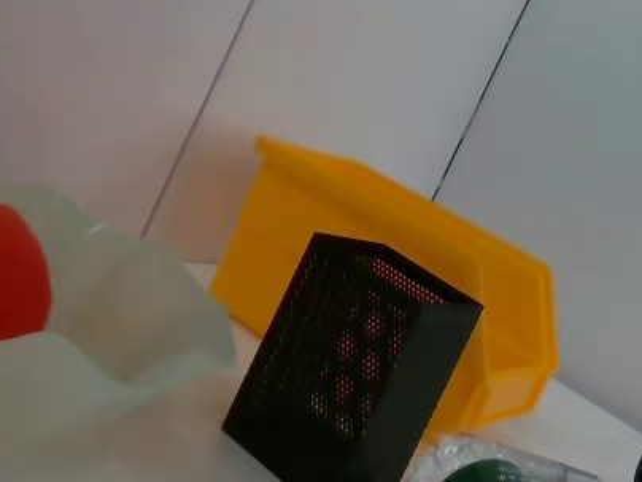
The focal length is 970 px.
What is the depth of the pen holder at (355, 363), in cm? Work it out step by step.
Real size: about 9.5 cm
Opposite edges: (268, 331), (433, 412)
Size in the image = sqrt((433 - 268)^2 + (412 - 331)^2) = 184 px
Distance from the camera = focal length * real size / size in the image = 970 * 9.5 / 184 = 50.1 cm
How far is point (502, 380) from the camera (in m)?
0.596
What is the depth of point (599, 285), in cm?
94.9
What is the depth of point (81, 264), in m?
0.527
